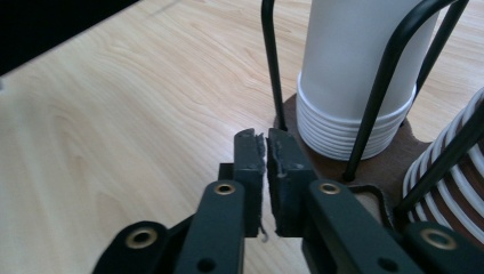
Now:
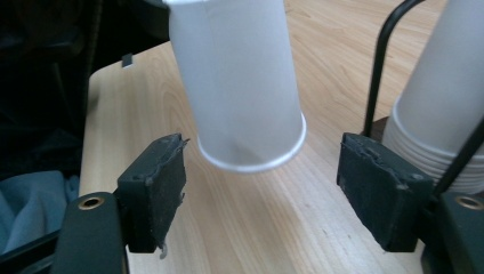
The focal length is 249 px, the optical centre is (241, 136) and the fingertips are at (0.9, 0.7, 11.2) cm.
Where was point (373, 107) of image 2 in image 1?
[279, 84]
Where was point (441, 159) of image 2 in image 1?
[349, 128]
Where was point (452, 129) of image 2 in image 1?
[352, 97]
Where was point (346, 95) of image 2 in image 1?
[255, 78]
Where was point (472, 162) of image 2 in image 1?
[376, 125]
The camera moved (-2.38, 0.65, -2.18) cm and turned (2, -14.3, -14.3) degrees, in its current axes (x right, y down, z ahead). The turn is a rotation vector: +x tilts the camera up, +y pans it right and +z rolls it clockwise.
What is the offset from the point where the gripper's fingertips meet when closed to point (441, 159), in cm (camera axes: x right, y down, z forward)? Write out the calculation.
Match in image 1: (349, 128)
Lens distortion: small
Corrected for the turn = (349, 128) rotated by (-2, 14.3, 14.3) degrees = (430, 176)
Disparity in y = 176 - 159 = 17 px
Pixels from centre = 176 - 136 = 40 px
Depth = (focal length * move down - pixels from centre * move ahead) / disparity = (249 * 0.65 - 40 * (-2.18)) / 17 = (161.85 - (-87.2)) / 17 = 249.05 / 17 = 14.7 cm
Right of the camera ≈ 12.0 cm
Down from the camera ≈ 1.3 cm
Offset = (right, down, depth) - fingertips = (12.0, 1.3, 14.7) - (0.9, 0.7, 11.2) = (11.1, 0.6, 3.5) cm
Between the fingers? no
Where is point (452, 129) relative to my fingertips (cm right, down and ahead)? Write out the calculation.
Match in image 1: (352, 97)
Lens distortion: small
Corrected for the turn = (352, 97) rotated by (-2, 14.3, 14.3) degrees = (443, 142)
Disparity in y = 142 - 129 = 13 px
Pixels from centre = 142 - 136 = 6 px
Depth = (focal length * move down - pixels from centre * move ahead) / disparity = (249 * 0.65 - 6 * (-2.18)) / 13 = (161.85 - (-13.08)) / 13 = 174.93 / 13 = 13.5 cm
Right of the camera ≈ 11.6 cm
Down from the camera ≈ -0.4 cm
Offset = (right, down, depth) - fingertips = (11.6, -0.4, 13.5) - (0.9, 0.7, 11.2) = (10.7, -1.1, 2.3) cm
Between the fingers? no
